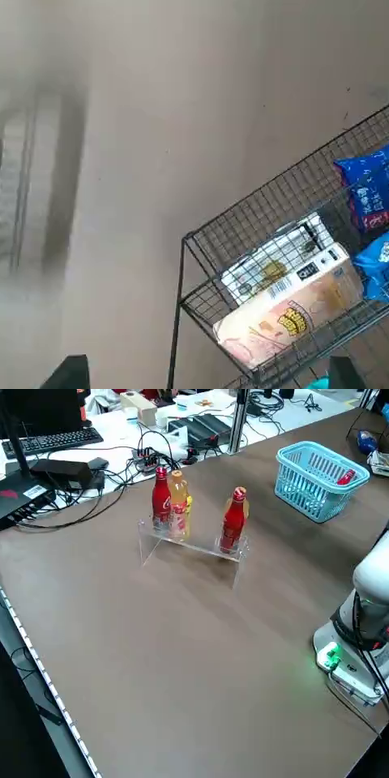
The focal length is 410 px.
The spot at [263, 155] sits 590 millimeters from the camera.
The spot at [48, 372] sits 656 millimeters from the camera.
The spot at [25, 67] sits 647 millimeters from the camera.
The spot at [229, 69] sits 596 millimeters from the camera.
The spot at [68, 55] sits 636 millimeters from the camera.
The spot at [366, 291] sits 406 millimeters from the camera.
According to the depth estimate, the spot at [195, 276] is 611 millimeters from the camera.
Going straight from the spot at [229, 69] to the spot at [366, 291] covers 364 millimeters.
